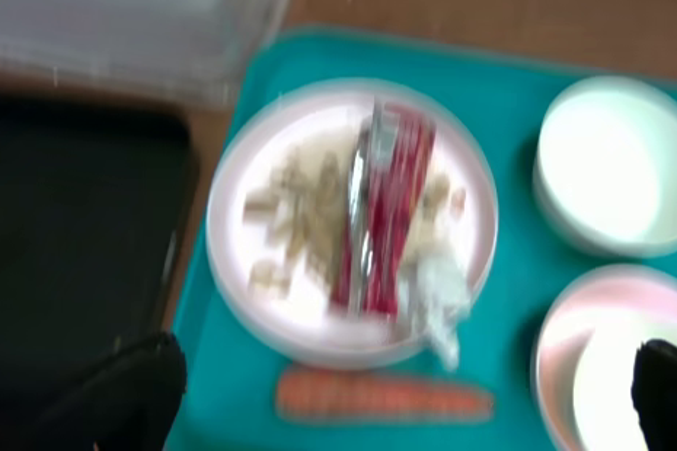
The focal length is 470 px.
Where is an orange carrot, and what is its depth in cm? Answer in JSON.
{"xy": [319, 394], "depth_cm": 25.9}
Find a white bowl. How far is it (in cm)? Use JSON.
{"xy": [623, 176], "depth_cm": 35.3}
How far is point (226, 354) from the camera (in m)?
0.288
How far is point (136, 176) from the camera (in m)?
0.320
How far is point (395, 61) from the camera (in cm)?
37.1
